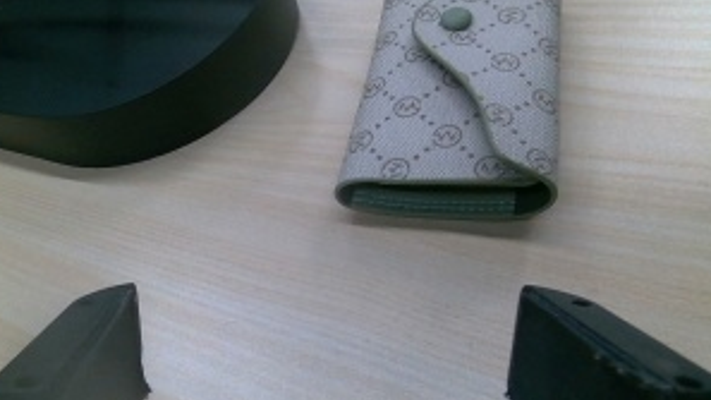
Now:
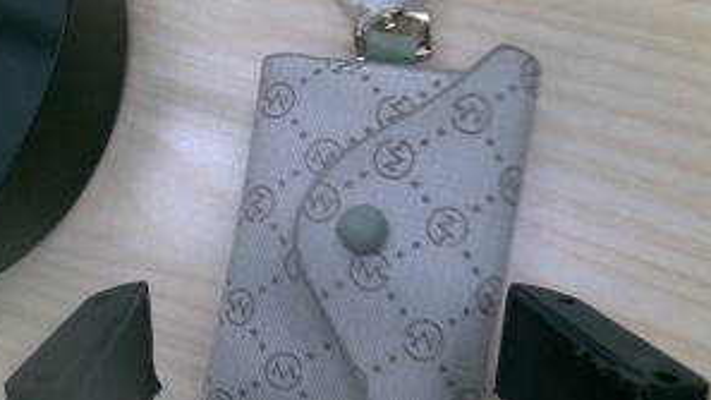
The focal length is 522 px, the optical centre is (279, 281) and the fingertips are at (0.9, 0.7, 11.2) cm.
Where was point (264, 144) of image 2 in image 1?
[389, 16]
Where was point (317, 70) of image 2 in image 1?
out of view
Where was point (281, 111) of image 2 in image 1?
[399, 1]
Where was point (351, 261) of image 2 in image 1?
[450, 34]
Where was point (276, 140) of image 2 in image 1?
[396, 12]
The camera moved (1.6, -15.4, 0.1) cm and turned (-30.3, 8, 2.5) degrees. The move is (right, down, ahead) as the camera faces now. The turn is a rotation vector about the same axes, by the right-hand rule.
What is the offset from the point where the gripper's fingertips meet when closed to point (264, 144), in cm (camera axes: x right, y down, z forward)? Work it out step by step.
In image 1: (389, 16)
Lens distortion: small
Corrected for the turn = (389, 16) rotated by (30.3, -8, -2.5) degrees = (331, -518)
Shift in y = -518 − 144 = -662 px
Pixels from centre = -518 − 281 = -799 px
Depth = (focal length × move down − pixels from centre × move ahead) ÷ shift = (522 × (-15.4) − (-799) × 0.1) ÷ (-662) = (-8038.8 − (-79.9)) ÷ (-662) = -7958.9 ÷ (-662) = 12.0 cm
Right of the camera = (x − centre x) × depth ÷ focal length = (264 − 279) × 12.0 ÷ 522 = -0.3 cm
Down from the camera = (y − centre y) × depth ÷ focal length = (144 − 281) × 12.0 ÷ 522 = -3.1 cm
From the fingertips = (right, down, depth) − fingertips = (-0.3, -3.1, 12.0) − (0.9, 0.7, 11.2) = (-1.2, -3.8, 0.8) cm
Would the fingertips close on that exact spot? no
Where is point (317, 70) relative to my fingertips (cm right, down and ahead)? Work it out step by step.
In image 1: out of view, so can't triangulate
Depth by eye ≈ 11.7 cm
Right of the camera = (x − centre x) × depth ÷ focal length = (317 − 279) × 11.7 ÷ 522 = 0.9 cm
Down from the camera = (y − centre y) × depth ÷ focal length = (70 − 281) × 11.7 ÷ 522 = -4.7 cm
From the fingertips = (right, down, depth) − fingertips = (0.9, -4.7, 11.7) − (0.9, 0.7, 11.2) = (0.0, -5.4, 0.5) cm
Would the fingertips close on that exact spot? no
